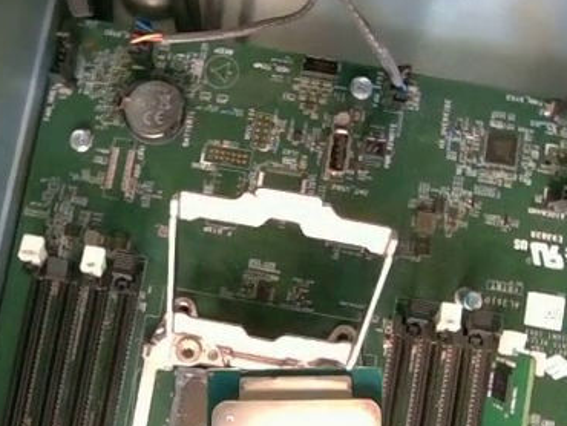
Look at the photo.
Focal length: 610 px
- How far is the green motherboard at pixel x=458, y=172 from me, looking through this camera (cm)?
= 21.9
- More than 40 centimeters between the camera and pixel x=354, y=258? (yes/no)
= No
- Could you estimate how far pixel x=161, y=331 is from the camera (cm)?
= 20.6
